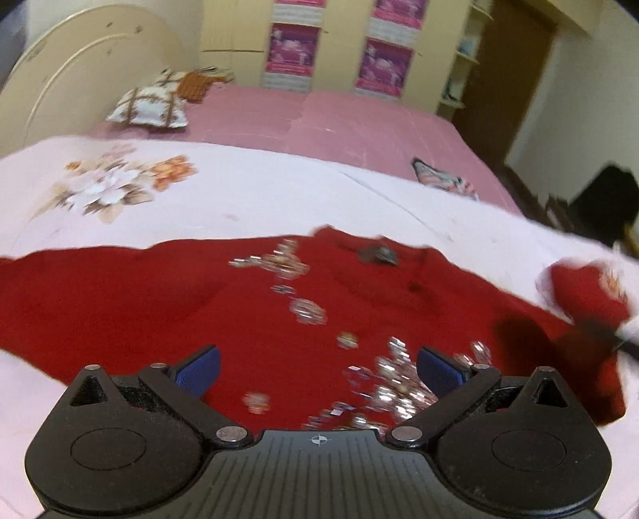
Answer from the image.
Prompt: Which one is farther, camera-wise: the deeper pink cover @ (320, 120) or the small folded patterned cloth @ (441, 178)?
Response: the deeper pink cover

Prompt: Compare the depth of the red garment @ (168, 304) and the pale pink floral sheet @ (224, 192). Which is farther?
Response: the pale pink floral sheet

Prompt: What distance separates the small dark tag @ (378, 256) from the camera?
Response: about 12.2 inches

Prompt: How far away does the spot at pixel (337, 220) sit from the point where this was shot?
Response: about 13.8 inches

